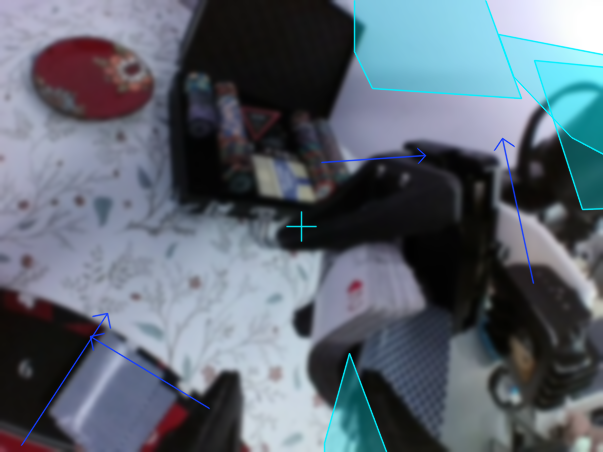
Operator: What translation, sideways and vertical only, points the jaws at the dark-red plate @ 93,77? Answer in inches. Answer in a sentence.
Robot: Aiming the tool tip at the dark-red plate @ 93,77 without moving forward requires 9.9 in left and 4.4 in up.
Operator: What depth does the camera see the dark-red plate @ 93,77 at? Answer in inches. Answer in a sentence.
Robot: Measured from the camera, the dark-red plate @ 93,77 is 12.2 in away.
